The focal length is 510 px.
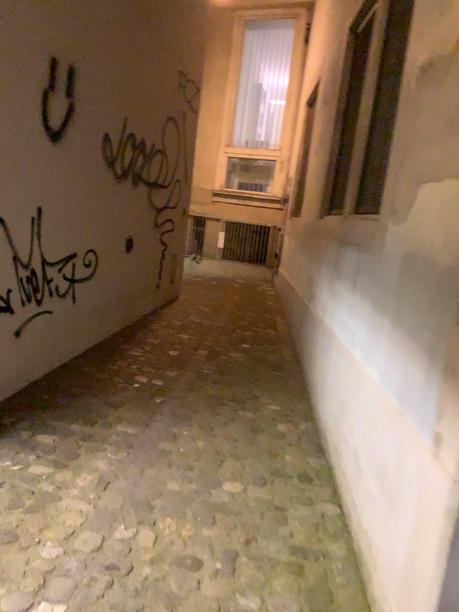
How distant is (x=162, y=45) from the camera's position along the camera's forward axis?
3.77m

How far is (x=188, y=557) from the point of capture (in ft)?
5.66

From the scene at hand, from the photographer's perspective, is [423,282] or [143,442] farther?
[143,442]

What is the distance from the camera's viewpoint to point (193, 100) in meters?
4.60

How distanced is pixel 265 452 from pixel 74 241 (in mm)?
1648

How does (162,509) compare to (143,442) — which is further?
(143,442)

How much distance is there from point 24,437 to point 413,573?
5.67ft

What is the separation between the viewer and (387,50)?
271 centimetres

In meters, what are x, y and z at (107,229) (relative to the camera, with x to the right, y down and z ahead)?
(-0.82, -0.47, 3.42)

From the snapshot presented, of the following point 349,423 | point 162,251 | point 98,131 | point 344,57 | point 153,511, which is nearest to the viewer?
point 153,511

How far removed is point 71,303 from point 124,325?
2.89ft

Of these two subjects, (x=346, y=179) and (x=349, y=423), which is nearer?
(x=349, y=423)

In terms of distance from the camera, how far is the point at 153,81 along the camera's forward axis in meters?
3.71

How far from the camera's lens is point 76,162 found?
2900 millimetres

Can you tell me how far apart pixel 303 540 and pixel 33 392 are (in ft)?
5.41

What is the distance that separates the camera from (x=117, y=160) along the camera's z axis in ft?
11.1

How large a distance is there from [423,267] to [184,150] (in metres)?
3.38

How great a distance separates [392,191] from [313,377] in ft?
4.88

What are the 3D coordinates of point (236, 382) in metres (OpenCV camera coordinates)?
(0.05, 0.54, 3.27)

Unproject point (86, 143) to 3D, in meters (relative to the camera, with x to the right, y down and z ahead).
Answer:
(-0.83, -0.91, 2.96)

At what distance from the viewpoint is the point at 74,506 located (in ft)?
6.22

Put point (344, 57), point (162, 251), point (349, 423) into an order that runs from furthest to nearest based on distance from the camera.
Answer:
point (162, 251), point (344, 57), point (349, 423)

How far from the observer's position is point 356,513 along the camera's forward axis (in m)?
1.94
